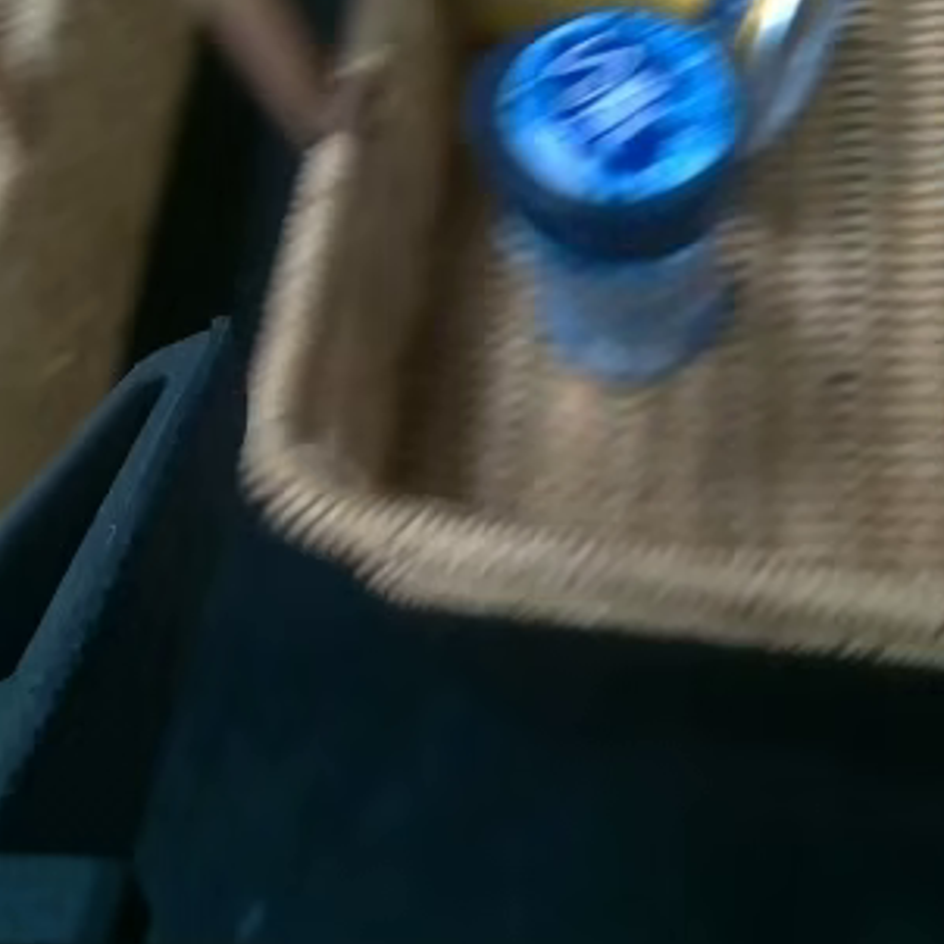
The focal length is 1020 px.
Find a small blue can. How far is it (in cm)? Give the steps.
Position in the image: (607, 98)
Endpoints: (503, 230), (734, 162)
Size in pixels = √((734 − 503)² + (230 − 162)²) = 241 px
Real size ≈ 4.4 cm
Depth = focal length × real size ÷ size in pixels = 1020 × 4.4 ÷ 241 = 18.6 cm
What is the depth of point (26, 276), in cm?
23.7
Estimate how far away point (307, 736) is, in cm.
24.3
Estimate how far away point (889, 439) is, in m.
0.246
